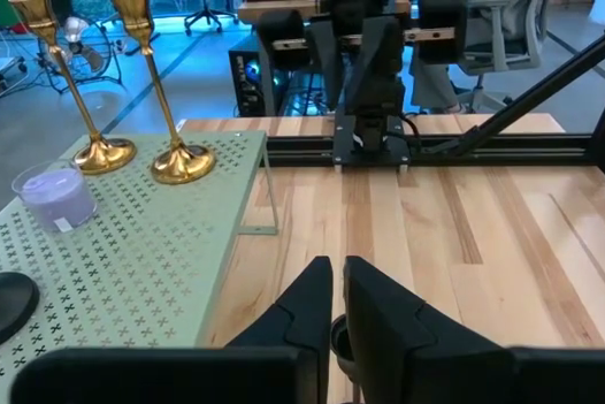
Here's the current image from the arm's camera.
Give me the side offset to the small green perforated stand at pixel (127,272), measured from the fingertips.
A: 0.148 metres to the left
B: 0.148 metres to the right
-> A
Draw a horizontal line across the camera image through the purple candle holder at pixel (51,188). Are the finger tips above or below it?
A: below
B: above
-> A
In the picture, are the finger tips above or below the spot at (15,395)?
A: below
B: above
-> B
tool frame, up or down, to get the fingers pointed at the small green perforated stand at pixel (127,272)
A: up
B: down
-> B
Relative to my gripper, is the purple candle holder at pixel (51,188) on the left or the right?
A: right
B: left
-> B
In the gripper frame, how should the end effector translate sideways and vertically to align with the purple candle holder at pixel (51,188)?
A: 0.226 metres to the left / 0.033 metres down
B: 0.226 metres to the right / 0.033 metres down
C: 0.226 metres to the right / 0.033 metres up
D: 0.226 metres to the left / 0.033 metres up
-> A
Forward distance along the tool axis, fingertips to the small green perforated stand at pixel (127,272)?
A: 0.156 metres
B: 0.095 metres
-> A
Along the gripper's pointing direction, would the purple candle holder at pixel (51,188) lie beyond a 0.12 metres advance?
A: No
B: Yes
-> B
